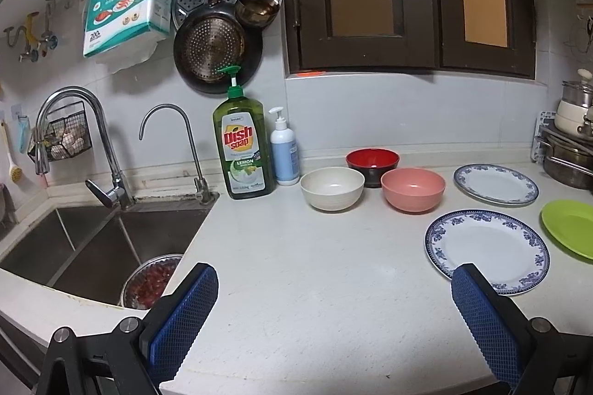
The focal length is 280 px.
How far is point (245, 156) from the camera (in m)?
0.572
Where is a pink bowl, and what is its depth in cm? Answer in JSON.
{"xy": [405, 182], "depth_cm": 58.0}
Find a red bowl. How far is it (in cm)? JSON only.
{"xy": [369, 159], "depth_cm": 67.4}
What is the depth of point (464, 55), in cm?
66.4
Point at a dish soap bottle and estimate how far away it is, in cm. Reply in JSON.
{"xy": [241, 136], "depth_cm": 55.3}
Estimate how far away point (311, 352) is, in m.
0.273
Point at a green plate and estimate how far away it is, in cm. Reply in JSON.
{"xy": [572, 230], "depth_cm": 40.7}
